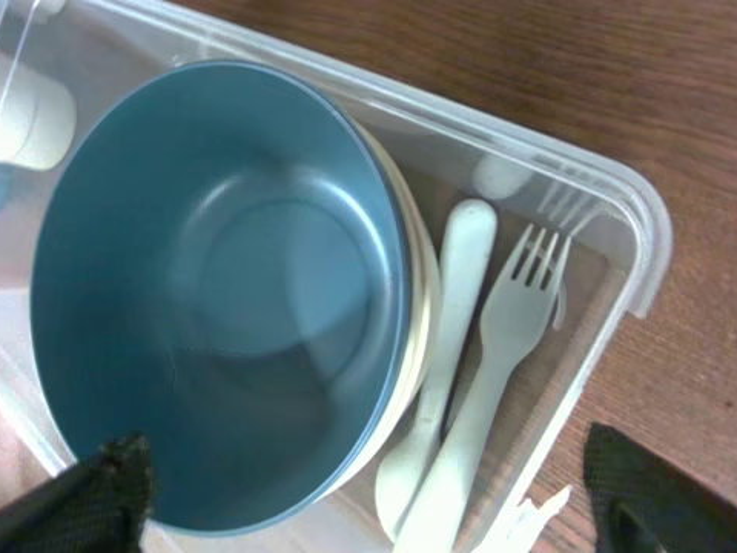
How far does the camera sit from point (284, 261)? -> 24 centimetres
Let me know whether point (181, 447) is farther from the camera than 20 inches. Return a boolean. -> False
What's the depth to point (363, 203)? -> 21 centimetres
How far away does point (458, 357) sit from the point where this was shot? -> 22 centimetres
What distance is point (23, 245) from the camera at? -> 30 centimetres
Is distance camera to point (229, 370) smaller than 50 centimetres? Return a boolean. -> True
